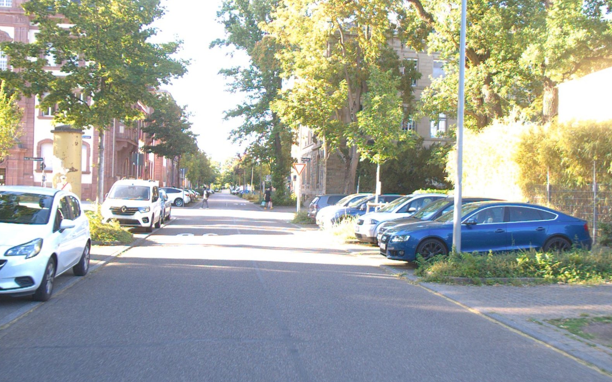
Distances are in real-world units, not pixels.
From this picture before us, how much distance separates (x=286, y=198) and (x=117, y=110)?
142 ft

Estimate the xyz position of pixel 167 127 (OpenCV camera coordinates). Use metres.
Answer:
(-13.09, -5.73, 58.50)

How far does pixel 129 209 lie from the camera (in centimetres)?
2144

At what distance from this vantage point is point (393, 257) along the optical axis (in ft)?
44.6

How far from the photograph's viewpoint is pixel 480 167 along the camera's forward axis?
25377 mm

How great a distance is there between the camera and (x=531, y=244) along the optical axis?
13.3 meters

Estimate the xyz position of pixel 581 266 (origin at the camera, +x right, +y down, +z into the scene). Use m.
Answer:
(5.09, 1.33, 11.65)

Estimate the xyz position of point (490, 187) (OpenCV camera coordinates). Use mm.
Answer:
(7262, -149, 24747)

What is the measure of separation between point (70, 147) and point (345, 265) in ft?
72.6

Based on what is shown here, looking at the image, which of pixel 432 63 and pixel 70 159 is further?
pixel 432 63

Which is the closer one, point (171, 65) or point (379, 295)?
point (379, 295)

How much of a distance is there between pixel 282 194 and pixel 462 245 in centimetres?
4815

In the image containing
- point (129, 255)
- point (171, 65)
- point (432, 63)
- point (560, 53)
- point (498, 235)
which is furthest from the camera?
point (432, 63)

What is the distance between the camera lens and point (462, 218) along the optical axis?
1357 centimetres

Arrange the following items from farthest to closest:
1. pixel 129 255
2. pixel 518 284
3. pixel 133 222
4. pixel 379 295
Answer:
pixel 133 222, pixel 129 255, pixel 518 284, pixel 379 295

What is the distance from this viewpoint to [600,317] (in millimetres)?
7992

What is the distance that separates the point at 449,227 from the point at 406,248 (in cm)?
104

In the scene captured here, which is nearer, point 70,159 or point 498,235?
point 498,235

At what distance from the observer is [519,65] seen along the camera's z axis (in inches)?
1258

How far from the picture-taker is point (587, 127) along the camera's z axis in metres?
18.0

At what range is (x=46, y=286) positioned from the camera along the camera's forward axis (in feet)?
27.5

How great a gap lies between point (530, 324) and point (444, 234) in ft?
18.8

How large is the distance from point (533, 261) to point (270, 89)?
4785 cm
